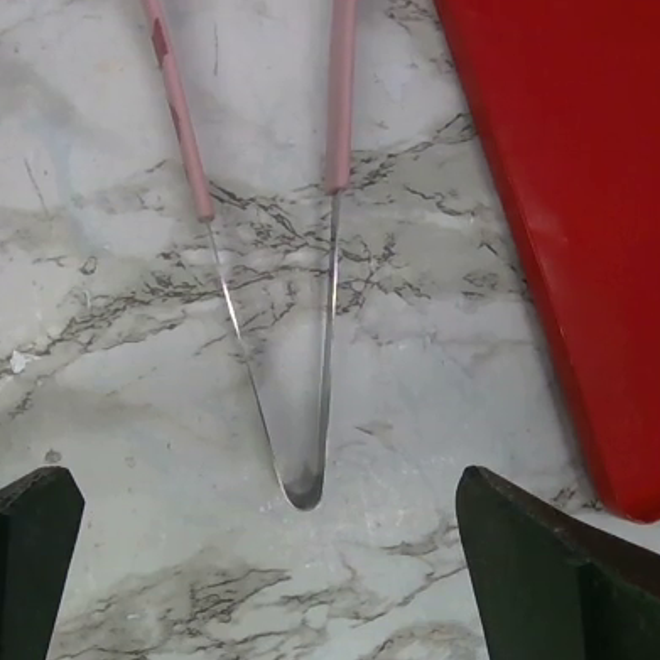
Operator: How much distance separates the camera from the red lid located at column 655, row 210, in centimetres?
Robot: 26.4 cm
Operator: Should the end effector go left or right so it's aligned with the red lid located at column 655, row 210?
Robot: Right
